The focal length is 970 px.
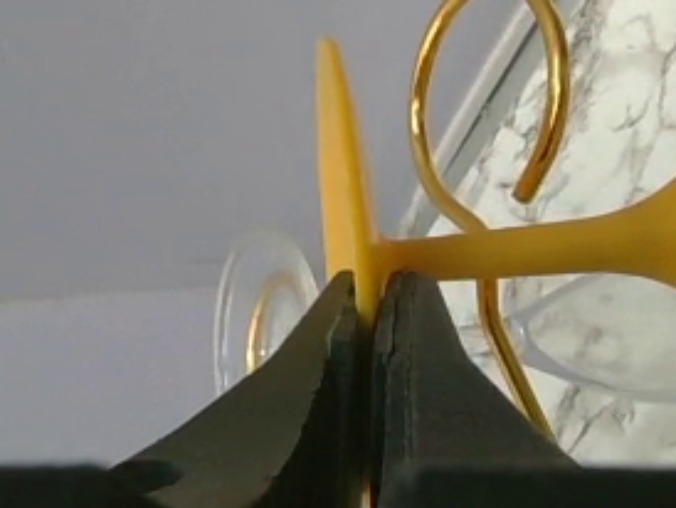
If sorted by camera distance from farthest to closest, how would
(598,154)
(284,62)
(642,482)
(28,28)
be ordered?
(284,62), (598,154), (28,28), (642,482)

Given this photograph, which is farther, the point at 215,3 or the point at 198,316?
the point at 198,316

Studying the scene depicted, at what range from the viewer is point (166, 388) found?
2.295 feet

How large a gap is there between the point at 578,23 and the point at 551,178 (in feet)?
0.328

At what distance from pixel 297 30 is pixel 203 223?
0.182 metres

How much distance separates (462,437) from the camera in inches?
3.28

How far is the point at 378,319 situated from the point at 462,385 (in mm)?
28

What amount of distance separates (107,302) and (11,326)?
70mm

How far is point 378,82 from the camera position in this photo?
2.155 feet

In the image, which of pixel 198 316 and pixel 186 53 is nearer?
pixel 186 53

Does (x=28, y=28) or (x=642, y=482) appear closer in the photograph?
(x=642, y=482)

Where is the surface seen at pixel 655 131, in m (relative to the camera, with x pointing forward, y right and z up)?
(0.534, 0.180, 0.069)

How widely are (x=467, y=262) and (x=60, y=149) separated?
498 mm

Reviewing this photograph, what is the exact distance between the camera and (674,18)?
0.517 metres

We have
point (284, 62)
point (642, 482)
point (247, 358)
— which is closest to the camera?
point (642, 482)

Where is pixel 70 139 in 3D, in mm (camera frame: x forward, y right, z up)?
(607, -163, 71)

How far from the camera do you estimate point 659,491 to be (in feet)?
0.107

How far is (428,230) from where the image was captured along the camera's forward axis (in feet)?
2.457

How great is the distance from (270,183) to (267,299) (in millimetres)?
447

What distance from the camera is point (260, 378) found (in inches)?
3.95

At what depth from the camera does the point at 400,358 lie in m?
0.104

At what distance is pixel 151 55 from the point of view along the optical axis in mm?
573

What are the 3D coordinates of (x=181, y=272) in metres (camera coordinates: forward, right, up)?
(0.753, -0.118, -0.013)
